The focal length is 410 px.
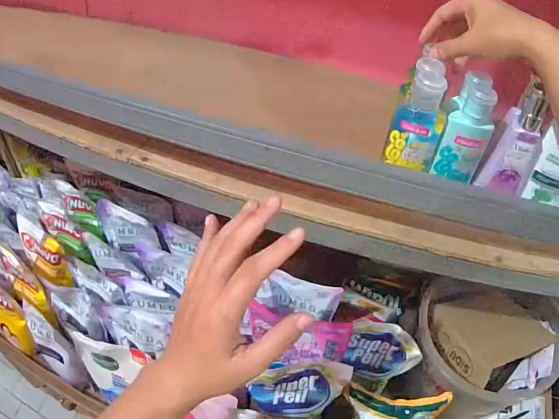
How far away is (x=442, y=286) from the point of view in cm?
63.4

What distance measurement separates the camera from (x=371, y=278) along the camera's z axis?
31.43 inches

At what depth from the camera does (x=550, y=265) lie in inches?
13.81

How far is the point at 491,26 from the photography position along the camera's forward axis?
11.20 inches

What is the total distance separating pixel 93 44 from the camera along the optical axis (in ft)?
1.879
